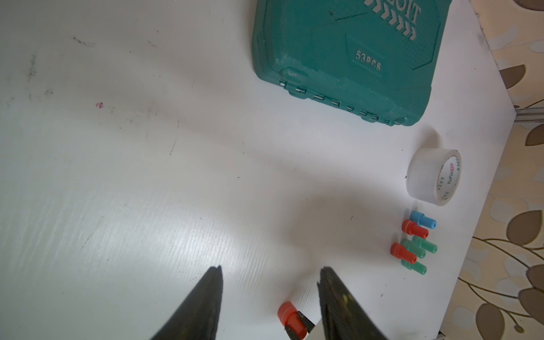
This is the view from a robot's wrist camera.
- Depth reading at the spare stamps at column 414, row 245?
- 38.1 cm.
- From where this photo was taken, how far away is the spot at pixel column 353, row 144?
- 28.1 cm.
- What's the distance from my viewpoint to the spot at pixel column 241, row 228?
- 22.0 cm.
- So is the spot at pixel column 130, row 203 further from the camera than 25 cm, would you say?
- No.
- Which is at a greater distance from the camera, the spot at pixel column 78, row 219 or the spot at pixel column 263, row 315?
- The spot at pixel column 263, row 315.
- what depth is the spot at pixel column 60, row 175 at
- 14.4 cm.
